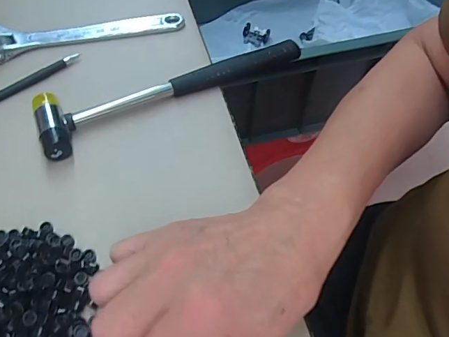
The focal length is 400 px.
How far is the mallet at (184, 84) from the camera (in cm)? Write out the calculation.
Opposite edges: (33, 114), (300, 56)
Real span ≈ 24.8 cm
Span in the image = √((300 - 33)² + (114 - 56)²) = 273 px
Distance = focal length · real span / span in the image = 400 · 24.8 / 273 = 36.3 cm
